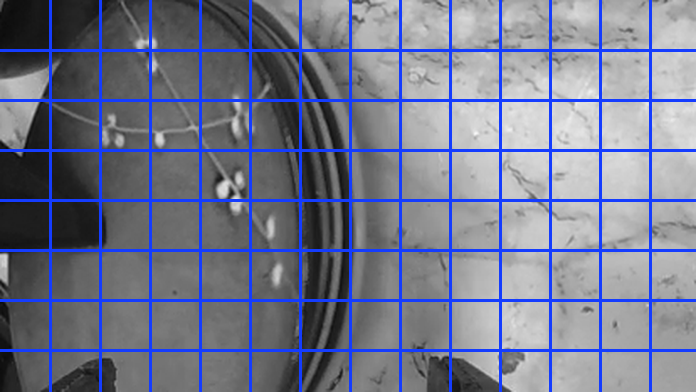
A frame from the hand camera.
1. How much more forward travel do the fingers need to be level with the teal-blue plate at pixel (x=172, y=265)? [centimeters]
9.5
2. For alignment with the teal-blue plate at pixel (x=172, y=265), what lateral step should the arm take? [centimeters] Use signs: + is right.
-4.5
